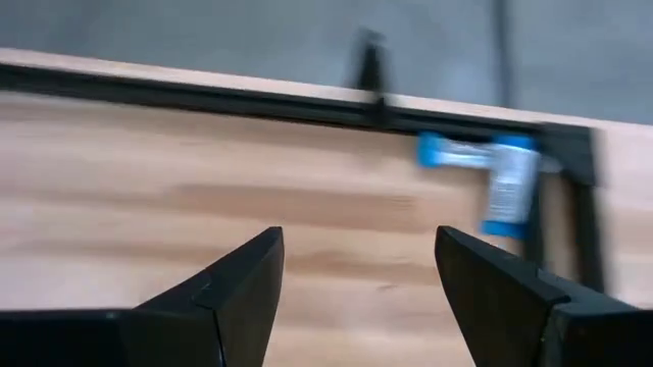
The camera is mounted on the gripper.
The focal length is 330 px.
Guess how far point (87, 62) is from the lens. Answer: 0.309 m
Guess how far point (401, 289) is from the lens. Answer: 0.292 m
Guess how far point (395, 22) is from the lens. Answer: 1.378 m
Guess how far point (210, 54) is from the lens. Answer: 1.254 m
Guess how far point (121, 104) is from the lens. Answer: 0.308 m
